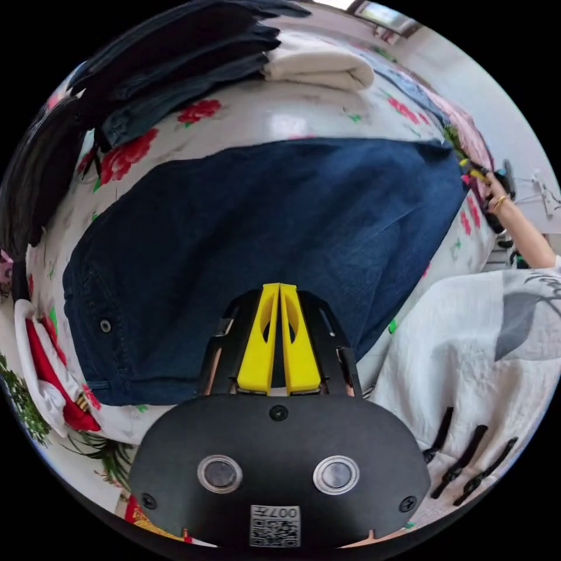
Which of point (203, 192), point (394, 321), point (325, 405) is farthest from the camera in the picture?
point (394, 321)

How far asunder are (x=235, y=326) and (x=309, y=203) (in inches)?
6.91

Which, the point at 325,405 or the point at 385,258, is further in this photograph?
the point at 385,258

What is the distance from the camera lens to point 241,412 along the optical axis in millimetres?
45

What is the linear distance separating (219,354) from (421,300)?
31.1 centimetres

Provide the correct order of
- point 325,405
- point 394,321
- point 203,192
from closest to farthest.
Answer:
point 325,405 → point 203,192 → point 394,321

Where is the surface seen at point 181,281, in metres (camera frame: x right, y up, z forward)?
(-0.126, 0.004, 0.184)

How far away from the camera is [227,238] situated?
0.19 meters

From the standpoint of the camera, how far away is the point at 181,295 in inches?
7.33

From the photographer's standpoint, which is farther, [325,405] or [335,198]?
[335,198]

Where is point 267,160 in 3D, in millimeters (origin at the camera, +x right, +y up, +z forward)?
(-19, 164, 181)

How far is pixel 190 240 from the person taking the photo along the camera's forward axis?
18.0 cm

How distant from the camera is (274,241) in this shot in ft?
0.62

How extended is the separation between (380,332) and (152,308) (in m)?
0.33

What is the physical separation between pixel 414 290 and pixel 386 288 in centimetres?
7.8

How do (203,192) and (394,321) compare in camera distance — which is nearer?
(203,192)

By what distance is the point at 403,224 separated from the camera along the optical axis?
0.21 meters

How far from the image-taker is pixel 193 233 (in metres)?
0.18

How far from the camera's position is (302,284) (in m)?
0.19

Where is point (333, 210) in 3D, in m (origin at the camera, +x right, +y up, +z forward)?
(0.068, 0.097, 0.196)

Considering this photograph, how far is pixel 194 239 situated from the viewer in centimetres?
18.1

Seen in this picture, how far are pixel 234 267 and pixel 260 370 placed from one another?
144 mm

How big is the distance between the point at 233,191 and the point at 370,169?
21.4 centimetres
